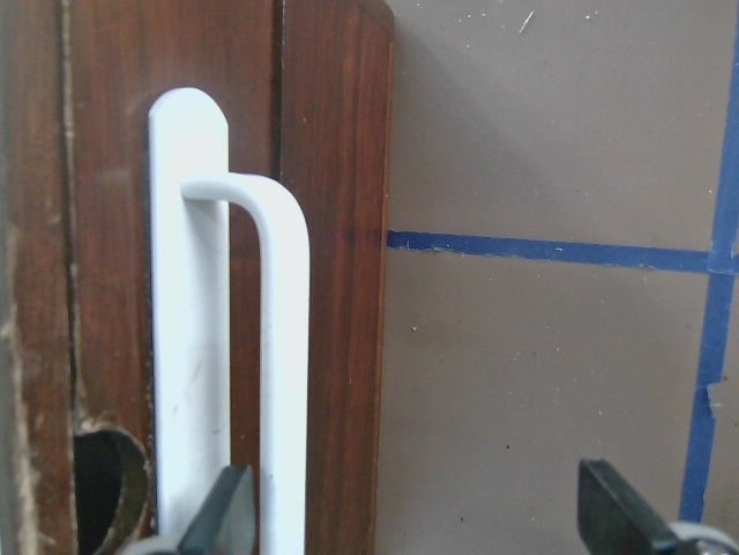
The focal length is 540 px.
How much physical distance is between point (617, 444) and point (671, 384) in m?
0.039

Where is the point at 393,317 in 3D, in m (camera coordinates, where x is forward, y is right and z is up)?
(0.300, 0.012, -0.021)

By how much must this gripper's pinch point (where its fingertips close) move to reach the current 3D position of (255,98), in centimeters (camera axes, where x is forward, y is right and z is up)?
(1.0, -4.9, 11.5)

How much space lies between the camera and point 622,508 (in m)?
0.118

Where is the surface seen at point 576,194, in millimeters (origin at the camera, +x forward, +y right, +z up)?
(256, 98, 40)

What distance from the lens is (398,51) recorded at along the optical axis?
0.925 feet

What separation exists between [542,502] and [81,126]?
267 mm

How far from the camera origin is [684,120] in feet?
0.773

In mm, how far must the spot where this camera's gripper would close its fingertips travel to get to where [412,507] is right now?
163

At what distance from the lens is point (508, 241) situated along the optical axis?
0.270 m

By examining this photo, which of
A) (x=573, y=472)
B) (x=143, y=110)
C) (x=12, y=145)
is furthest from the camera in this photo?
(x=573, y=472)

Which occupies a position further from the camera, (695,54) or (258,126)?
(695,54)

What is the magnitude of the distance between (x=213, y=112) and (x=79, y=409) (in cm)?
8.1

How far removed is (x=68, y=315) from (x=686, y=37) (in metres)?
0.260

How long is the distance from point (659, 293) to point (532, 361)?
6.7cm

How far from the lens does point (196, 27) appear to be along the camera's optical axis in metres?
0.143

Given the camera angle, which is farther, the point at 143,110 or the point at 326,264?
the point at 326,264

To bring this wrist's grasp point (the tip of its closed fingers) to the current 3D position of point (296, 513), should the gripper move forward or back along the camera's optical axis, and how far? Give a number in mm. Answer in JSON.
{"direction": "back", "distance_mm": 22}

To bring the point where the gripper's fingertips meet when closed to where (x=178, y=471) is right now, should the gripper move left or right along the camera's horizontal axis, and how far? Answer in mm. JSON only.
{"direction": "left", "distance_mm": 64}

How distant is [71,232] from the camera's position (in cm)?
11.3

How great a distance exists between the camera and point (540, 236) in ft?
0.867

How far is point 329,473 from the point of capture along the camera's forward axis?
247 mm

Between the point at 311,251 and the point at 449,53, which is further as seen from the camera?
the point at 449,53

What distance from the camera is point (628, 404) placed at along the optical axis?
0.256 metres

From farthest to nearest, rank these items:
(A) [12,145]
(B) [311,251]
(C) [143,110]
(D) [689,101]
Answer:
(D) [689,101] → (B) [311,251] → (C) [143,110] → (A) [12,145]

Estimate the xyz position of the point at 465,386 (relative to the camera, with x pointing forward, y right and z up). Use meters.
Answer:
(0.287, 0.051, -0.057)

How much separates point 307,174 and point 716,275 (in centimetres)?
18.5
